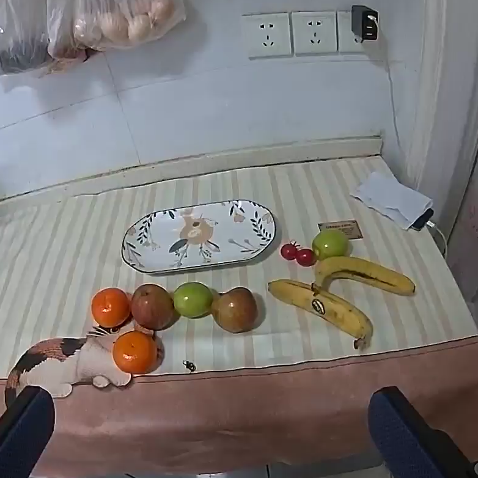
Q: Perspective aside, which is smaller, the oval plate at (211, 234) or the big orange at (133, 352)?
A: big orange
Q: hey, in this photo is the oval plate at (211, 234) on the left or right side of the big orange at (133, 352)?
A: right
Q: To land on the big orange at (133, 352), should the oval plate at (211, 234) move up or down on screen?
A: down
